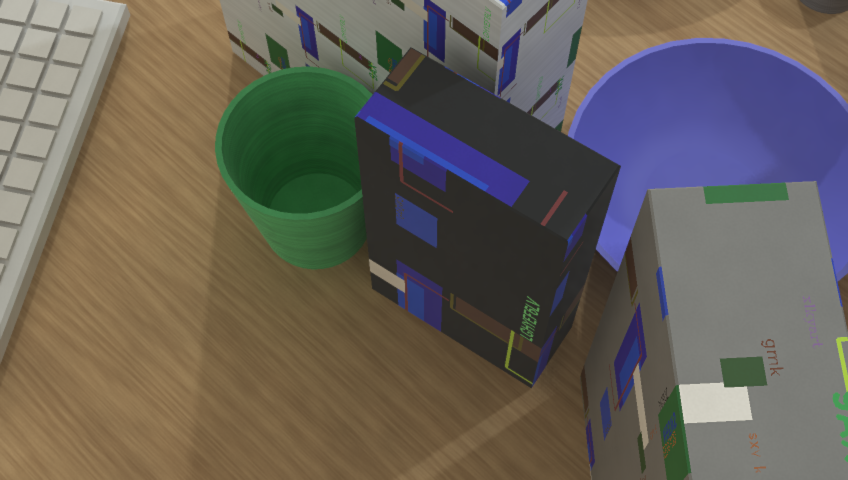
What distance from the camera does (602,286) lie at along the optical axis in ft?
2.010

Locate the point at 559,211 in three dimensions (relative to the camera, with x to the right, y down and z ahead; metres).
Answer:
(0.049, -0.010, 0.442)

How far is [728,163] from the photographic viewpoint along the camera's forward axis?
637 mm

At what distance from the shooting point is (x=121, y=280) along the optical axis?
614 mm

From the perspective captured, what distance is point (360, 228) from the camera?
1.922ft

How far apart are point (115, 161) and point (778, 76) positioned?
34.4 cm

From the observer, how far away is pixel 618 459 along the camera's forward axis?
0.494 meters

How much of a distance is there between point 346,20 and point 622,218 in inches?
7.06

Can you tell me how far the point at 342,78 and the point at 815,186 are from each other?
0.775 feet

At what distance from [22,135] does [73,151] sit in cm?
2.6

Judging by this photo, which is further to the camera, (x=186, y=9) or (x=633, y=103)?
(x=186, y=9)

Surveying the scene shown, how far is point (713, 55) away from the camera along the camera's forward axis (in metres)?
0.628

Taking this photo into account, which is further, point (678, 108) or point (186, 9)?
point (186, 9)

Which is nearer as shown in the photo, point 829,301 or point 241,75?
point 829,301

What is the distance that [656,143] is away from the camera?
64.1 cm

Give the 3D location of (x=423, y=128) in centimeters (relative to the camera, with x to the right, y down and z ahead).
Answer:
(0.0, -4.1, 45.6)

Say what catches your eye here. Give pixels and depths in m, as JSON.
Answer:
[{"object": "cup", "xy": [297, 163], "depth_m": 0.624}]

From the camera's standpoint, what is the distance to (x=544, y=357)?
0.568 m
